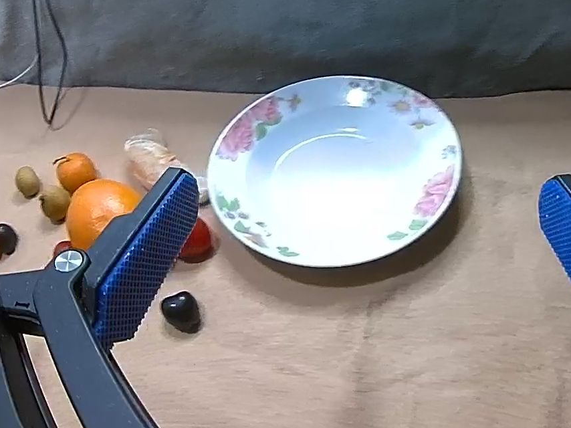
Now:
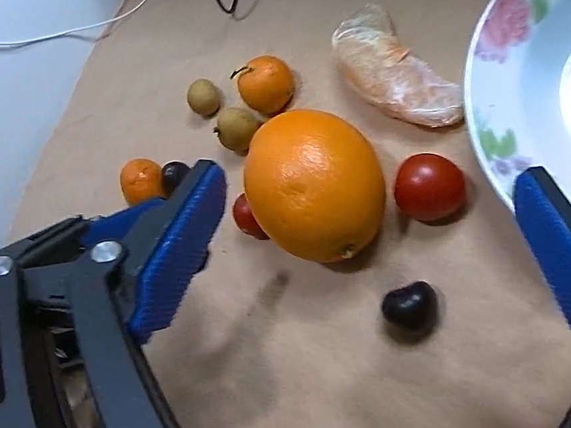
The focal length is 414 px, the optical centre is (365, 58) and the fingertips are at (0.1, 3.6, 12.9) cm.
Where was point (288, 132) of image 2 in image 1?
[100, 191]
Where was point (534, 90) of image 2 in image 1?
[255, 176]
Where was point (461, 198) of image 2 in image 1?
[207, 241]
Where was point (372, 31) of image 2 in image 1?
[151, 142]
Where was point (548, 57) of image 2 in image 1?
[266, 158]
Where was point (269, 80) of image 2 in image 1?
[81, 168]
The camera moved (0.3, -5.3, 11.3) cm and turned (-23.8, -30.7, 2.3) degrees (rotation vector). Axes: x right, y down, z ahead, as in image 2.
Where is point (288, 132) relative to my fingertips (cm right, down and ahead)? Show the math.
Match in image 1: (100, 191)
Lens distortion: too large to triangulate
Depth: about 17.7 cm
Right of the camera: about -3.4 cm
Down from the camera: about 3.3 cm
Offset = (right, down, depth) - fingertips = (-3.4, 3.3, 17.7) - (0.1, 3.6, 12.9) = (-3.5, -0.3, 4.8) cm
Would closing now pinch that exact spot? no
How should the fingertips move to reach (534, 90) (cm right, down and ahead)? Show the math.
Match in image 1: (255, 176)
Lens distortion: too large to triangulate
Depth: about 18.3 cm
Right of the camera: about 8.0 cm
Down from the camera: about 1.5 cm
Offset = (right, down, depth) - fingertips = (8.0, 1.5, 18.3) - (0.1, 3.6, 12.9) = (7.9, -2.1, 5.4) cm
Would closing now pinch that exact spot? no
